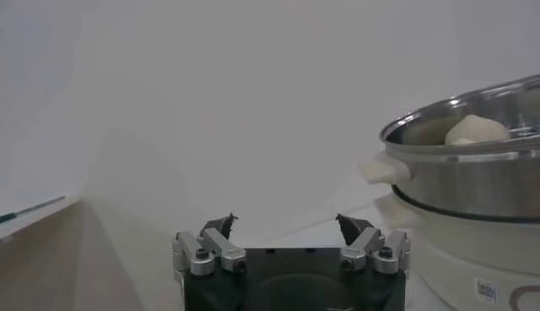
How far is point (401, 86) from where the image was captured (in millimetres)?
628

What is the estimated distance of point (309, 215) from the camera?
0.675m

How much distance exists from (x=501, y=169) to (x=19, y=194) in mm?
841

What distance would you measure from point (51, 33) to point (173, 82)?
25.1cm

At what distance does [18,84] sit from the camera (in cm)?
56.5

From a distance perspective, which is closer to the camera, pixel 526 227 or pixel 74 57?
pixel 526 227

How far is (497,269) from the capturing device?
25.8 cm

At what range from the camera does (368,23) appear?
59.6 cm

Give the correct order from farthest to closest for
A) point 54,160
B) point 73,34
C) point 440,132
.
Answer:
point 54,160 → point 73,34 → point 440,132

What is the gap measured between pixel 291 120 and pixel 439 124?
0.958 feet

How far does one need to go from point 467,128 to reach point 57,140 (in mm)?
765

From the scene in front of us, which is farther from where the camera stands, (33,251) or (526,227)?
(33,251)

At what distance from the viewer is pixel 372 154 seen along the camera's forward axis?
65.7 centimetres

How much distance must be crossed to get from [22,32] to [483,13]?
0.957 meters

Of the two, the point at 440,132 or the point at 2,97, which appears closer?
the point at 440,132

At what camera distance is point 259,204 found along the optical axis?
2.165ft

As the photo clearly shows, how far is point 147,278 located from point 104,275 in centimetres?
10.1

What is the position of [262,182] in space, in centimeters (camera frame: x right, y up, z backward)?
(-1.7, -5.1, -64.9)

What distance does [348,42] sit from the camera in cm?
60.1

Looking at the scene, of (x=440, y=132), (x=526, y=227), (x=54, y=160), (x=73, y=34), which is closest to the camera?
(x=526, y=227)

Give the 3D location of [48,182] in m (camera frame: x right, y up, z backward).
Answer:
(-0.491, -0.050, -0.610)

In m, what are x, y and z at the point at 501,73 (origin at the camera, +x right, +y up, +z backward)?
(0.529, 0.198, -0.630)

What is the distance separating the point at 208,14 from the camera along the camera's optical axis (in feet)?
1.866
